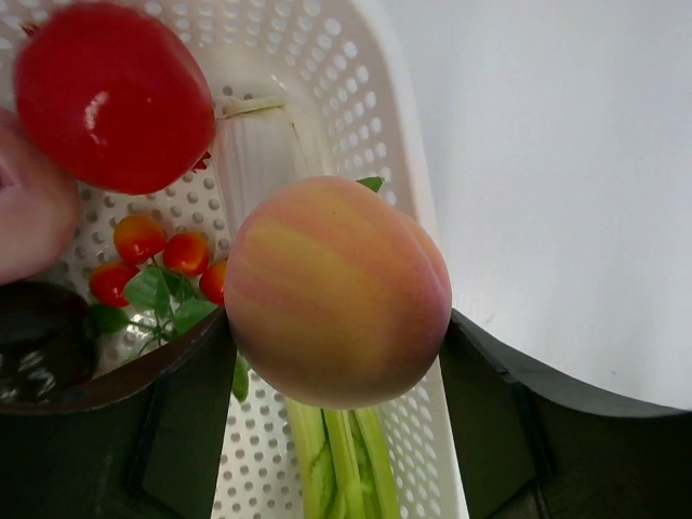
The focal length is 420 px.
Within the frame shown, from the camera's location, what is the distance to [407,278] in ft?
0.370

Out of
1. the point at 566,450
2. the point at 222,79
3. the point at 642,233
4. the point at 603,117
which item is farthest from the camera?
the point at 642,233

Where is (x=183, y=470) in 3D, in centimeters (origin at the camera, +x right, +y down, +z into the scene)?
(-3.6, 4.5, 9.1)

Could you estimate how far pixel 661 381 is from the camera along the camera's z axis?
36.0 centimetres

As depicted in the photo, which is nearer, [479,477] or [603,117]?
[479,477]

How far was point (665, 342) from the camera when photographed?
354mm

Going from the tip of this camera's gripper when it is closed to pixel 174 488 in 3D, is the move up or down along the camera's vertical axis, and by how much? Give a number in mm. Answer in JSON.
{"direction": "down", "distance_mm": 28}

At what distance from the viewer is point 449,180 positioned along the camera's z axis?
0.283 m

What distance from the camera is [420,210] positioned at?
0.188 metres

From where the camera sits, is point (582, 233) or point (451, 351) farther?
point (582, 233)

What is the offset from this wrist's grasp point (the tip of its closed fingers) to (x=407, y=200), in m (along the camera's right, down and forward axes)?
(0.029, -0.048, 0.043)

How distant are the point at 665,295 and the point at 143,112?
0.400 metres

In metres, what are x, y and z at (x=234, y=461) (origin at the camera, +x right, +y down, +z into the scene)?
(-0.072, 0.125, 0.265)

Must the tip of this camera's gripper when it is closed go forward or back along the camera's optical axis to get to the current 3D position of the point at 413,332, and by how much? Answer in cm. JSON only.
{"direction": "back", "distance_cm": 3.5}

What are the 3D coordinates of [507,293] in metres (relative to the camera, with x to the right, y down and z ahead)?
(0.117, 0.022, 0.307)

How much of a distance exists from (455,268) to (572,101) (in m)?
0.147

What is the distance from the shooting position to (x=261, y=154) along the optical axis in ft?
0.647

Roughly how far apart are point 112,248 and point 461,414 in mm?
200

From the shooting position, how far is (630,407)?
6.3 centimetres

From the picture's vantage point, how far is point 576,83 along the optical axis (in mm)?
297

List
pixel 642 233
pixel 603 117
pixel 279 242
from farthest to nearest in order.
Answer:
pixel 642 233
pixel 603 117
pixel 279 242

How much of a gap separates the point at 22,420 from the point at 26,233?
0.529 feet

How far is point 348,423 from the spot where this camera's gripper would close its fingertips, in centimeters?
12.0

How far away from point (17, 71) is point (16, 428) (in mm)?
168

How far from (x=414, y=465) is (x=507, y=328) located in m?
0.124

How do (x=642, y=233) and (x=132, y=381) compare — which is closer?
(x=132, y=381)

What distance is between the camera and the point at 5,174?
16.7 centimetres
